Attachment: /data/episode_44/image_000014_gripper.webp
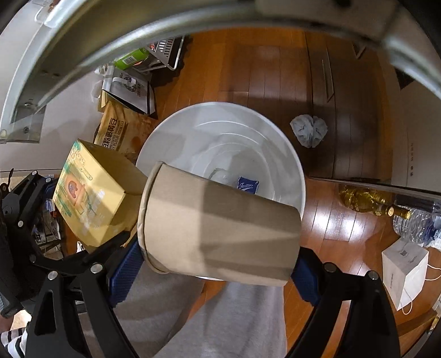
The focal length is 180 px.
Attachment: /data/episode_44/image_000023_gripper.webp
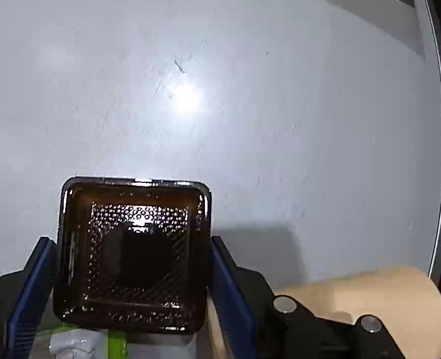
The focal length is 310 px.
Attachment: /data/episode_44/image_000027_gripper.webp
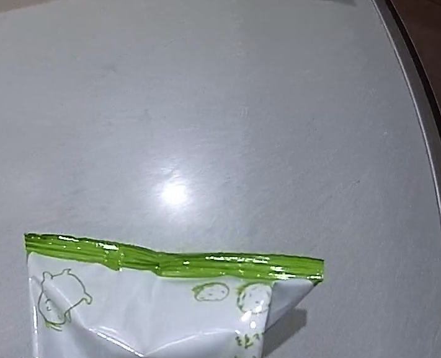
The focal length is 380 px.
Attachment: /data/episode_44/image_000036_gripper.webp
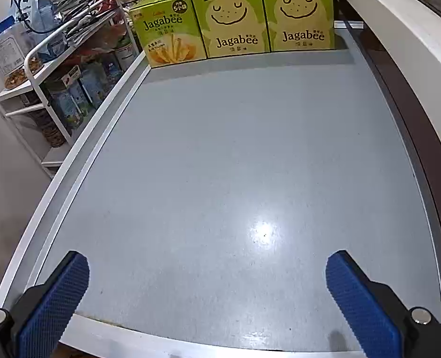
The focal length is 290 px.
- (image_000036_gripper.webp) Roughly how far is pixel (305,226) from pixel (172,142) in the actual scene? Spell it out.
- eighteen centimetres
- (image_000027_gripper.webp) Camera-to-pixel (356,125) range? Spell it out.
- twenty centimetres
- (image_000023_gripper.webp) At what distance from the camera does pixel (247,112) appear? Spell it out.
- fifteen centimetres
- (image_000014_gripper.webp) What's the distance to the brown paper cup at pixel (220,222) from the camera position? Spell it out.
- eight centimetres
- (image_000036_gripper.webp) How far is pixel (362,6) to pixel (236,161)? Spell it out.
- twenty-five centimetres
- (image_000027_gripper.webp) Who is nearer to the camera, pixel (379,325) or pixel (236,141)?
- pixel (379,325)
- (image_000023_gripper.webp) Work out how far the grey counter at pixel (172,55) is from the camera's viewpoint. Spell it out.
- fifteen centimetres
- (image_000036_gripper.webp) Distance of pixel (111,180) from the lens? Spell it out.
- thirty centimetres
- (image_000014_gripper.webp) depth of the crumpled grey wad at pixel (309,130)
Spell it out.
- sixty-one centimetres
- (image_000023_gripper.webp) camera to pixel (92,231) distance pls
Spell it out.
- eleven centimetres
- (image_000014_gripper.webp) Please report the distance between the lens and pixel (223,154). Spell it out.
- forty-three centimetres
